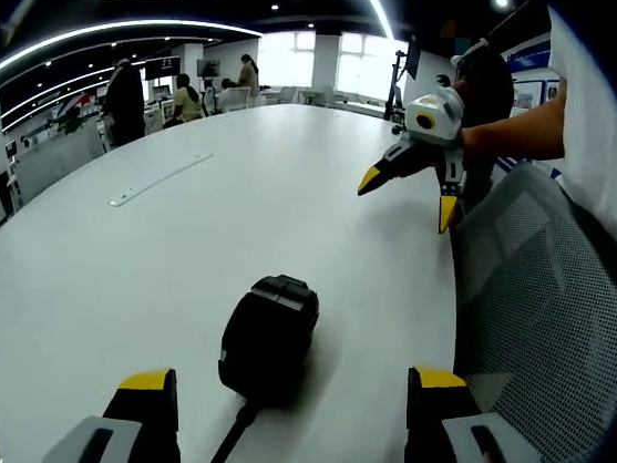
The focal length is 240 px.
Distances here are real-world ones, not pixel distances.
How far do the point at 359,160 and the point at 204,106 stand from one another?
342.0cm

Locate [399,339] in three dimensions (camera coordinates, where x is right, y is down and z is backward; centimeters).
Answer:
(9.1, 10.5, -20.3)

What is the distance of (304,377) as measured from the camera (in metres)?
0.167

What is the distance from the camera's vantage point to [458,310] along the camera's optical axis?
259 mm

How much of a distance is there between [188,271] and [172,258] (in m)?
0.037

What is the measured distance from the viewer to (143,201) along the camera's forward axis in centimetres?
36.7

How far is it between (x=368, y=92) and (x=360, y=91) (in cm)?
18.6

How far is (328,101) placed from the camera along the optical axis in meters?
4.276

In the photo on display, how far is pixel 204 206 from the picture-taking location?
1.176 feet

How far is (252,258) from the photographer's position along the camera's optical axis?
274 mm

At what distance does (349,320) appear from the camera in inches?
8.56

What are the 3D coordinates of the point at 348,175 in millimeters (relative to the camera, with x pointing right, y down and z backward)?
(89, -127, -518)

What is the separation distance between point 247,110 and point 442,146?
135.4 cm

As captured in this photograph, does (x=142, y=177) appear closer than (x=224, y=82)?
Yes

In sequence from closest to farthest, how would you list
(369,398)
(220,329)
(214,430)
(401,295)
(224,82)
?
(214,430) → (369,398) → (220,329) → (401,295) → (224,82)

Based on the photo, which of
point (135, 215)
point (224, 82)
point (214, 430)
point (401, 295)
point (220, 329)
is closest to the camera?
point (214, 430)

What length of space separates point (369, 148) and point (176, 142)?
0.663 meters

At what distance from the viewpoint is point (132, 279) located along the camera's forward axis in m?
0.222

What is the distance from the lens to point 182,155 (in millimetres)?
567

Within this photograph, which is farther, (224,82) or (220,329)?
(224,82)

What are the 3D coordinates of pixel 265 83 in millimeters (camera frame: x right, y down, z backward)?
(-1135, -4040, -5409)

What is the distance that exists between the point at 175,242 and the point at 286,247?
0.153m

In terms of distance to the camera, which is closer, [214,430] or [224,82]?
[214,430]
